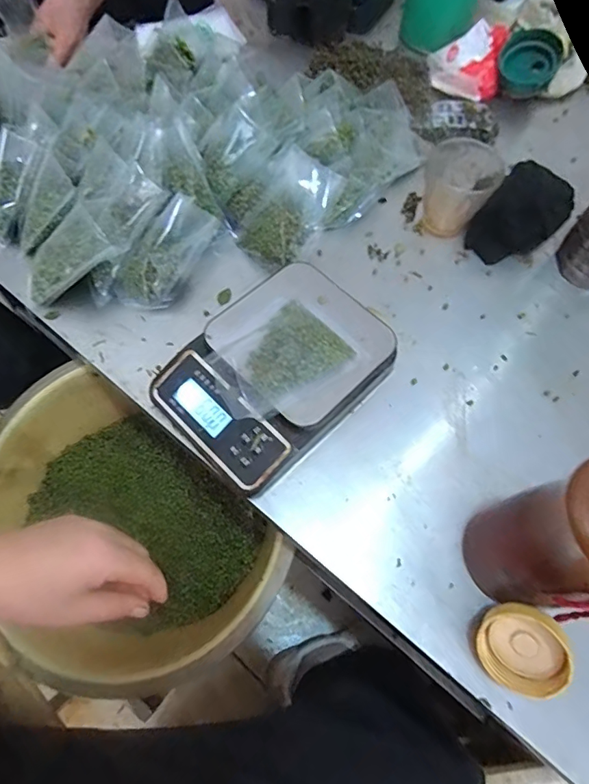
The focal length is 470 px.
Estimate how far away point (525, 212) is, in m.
0.55
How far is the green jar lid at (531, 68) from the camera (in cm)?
72.6
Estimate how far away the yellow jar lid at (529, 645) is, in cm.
37.5
